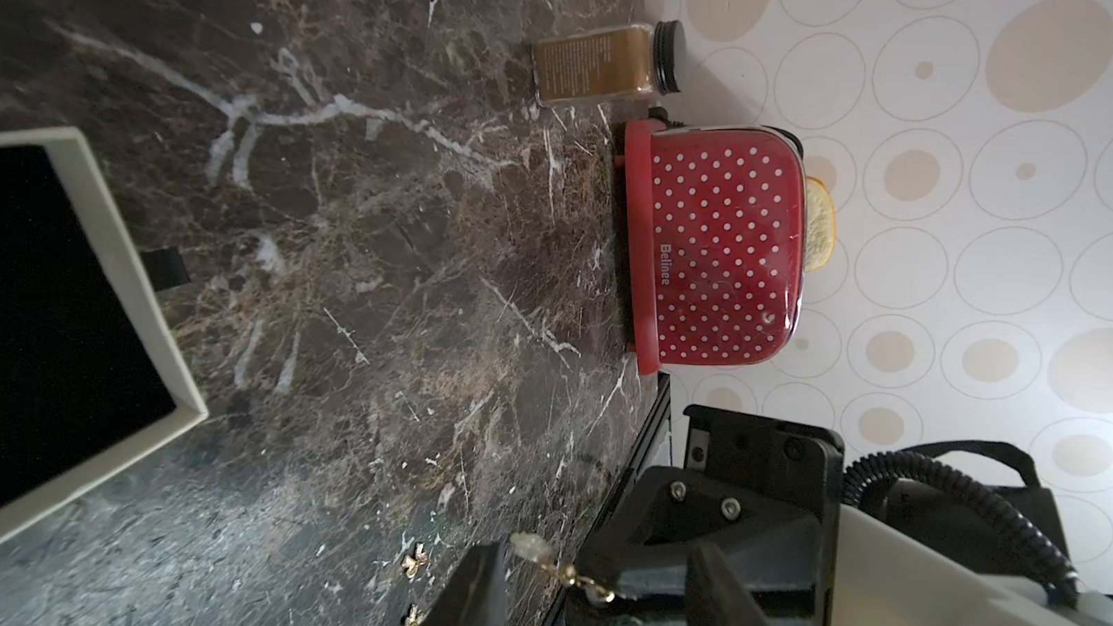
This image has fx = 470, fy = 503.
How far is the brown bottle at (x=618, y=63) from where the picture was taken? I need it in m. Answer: 0.317 meters.
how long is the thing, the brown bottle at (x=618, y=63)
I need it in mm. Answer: 106 millimeters.
